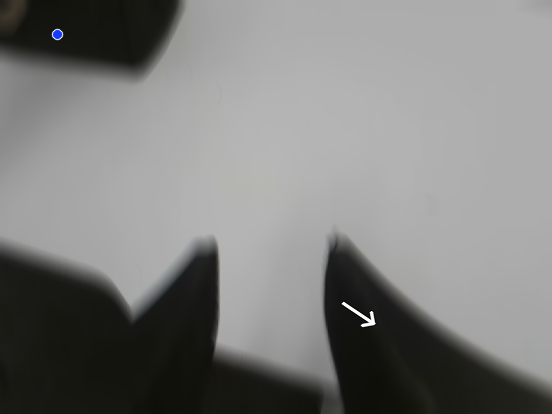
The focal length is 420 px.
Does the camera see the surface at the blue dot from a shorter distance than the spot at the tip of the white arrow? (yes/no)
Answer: no
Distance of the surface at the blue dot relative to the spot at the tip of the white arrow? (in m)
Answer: Approximately 0.449 m.
